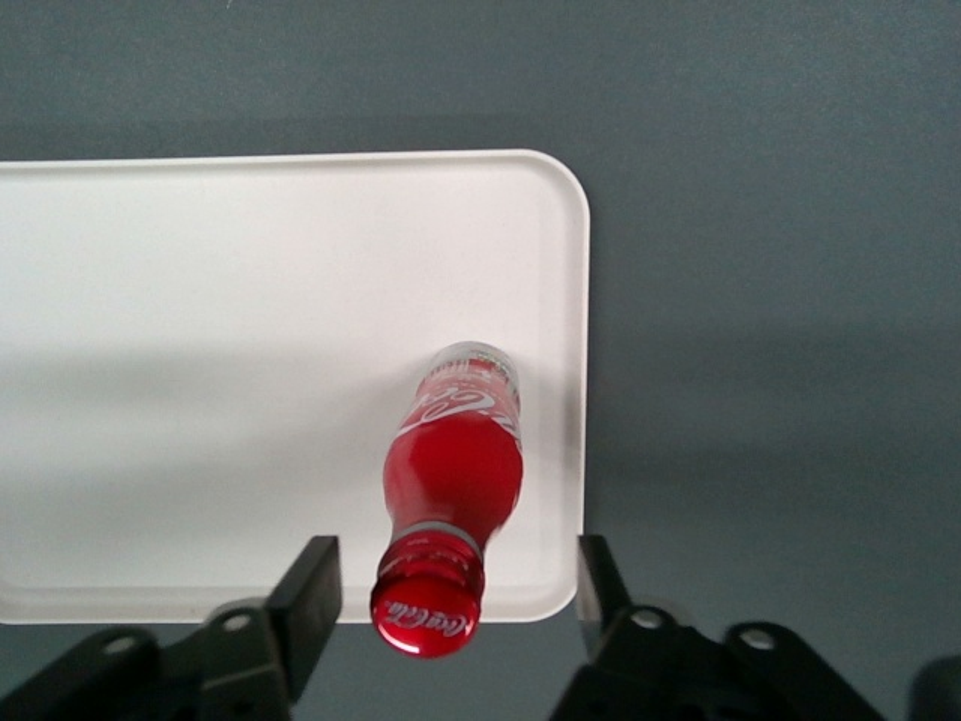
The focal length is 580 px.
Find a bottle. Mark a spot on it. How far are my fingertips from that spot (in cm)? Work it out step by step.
Where the fingertips would meet: pixel (451, 560), depth ≈ 15.5 cm
Bottle: pixel (452, 466), depth ≈ 18.9 cm
Forward = object depth − fingertip depth = 18.9 − 15.5 = 3.4 cm
Right of the fingertips ≈ -0.2 cm
Down from the fingertips ≈ -1.9 cm
Total distance = √(forward² + right² + down²) = √(3.4² + (-0.2)² + (-1.9)²) = 3.9 cm
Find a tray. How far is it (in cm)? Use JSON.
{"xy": [225, 323], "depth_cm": 31.1}
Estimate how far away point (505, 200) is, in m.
0.29
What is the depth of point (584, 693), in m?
0.08
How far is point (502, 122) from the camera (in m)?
0.29
